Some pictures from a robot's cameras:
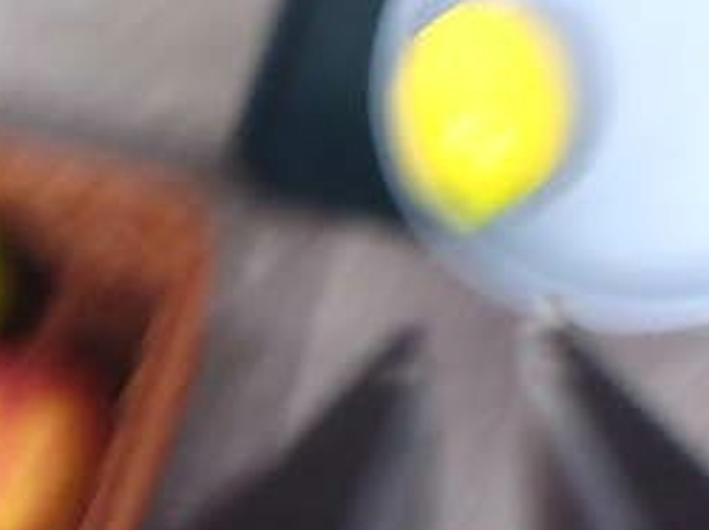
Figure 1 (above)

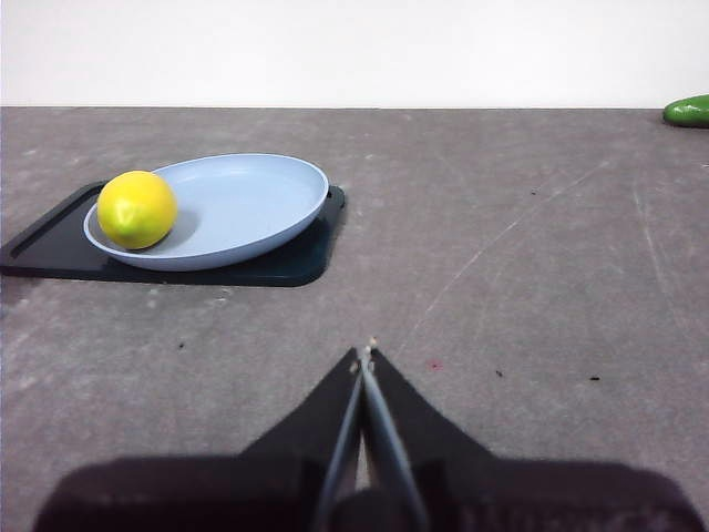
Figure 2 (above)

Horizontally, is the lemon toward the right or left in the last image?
left
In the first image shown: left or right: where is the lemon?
right
